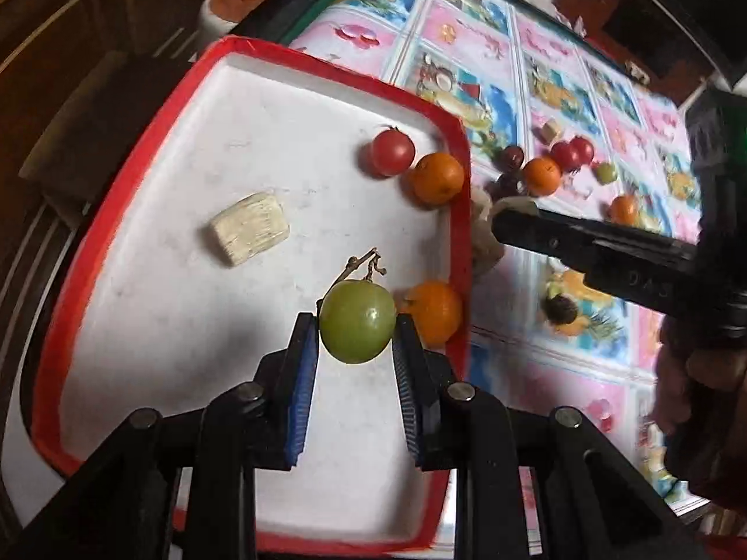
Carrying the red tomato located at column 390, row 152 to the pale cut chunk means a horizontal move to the left in the frame.
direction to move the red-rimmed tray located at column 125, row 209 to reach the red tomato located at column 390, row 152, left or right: right
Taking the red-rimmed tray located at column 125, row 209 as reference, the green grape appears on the right side in the photo.
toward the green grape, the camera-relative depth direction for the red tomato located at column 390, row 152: closer
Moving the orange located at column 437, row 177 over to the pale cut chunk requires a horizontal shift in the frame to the left.
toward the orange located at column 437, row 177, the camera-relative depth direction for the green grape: farther
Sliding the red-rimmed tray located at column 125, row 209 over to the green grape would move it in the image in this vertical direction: down.
